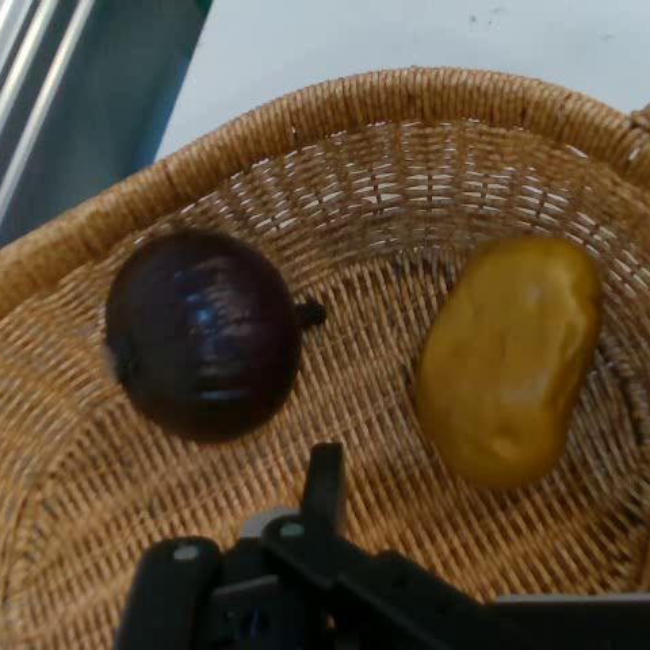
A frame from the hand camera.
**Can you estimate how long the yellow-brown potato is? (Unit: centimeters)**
9 cm

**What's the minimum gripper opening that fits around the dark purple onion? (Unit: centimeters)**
8 cm

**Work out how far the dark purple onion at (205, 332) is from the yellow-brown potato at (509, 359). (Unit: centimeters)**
11 cm

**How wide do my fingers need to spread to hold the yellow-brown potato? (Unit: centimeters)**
6 cm

